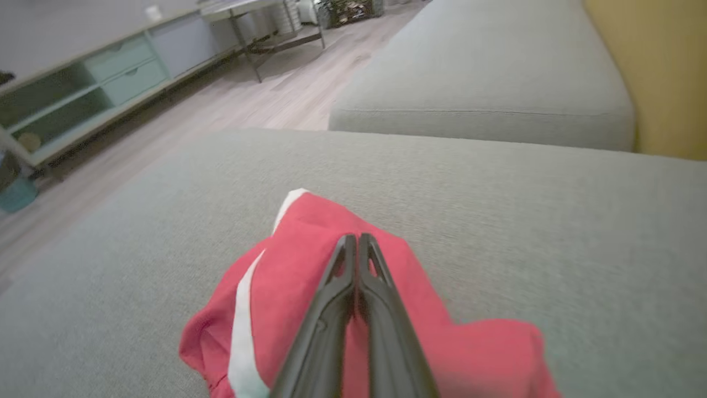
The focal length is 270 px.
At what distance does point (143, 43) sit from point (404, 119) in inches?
85.39

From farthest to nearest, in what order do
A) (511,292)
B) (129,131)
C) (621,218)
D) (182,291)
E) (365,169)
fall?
(129,131), (365,169), (182,291), (621,218), (511,292)

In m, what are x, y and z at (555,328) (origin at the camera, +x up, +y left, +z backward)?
(-0.067, -0.125, -0.166)

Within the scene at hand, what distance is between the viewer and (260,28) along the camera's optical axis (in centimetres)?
279.2

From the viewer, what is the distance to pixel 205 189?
375 mm

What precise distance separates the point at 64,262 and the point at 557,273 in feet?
1.803

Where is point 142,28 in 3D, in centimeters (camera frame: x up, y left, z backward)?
(126.3, 138.2, -170.4)

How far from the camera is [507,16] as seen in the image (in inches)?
27.33

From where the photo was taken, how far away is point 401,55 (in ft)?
2.099

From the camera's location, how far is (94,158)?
1.636 m

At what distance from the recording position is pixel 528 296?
183 mm

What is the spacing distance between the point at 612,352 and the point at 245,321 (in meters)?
0.203

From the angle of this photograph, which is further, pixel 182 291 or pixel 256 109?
pixel 256 109

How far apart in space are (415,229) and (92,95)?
2.381m

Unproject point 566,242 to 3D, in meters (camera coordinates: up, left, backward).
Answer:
(-0.017, -0.162, -0.204)

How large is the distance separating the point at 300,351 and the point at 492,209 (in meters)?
0.229

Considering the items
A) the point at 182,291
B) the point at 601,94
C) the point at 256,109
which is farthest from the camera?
the point at 256,109

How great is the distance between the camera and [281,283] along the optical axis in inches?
4.74

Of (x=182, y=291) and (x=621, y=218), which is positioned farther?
(x=182, y=291)

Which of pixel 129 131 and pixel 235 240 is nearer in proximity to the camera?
pixel 235 240

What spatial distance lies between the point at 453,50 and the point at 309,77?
148.7cm

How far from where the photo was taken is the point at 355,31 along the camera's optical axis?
2538mm

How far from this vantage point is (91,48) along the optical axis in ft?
4.942
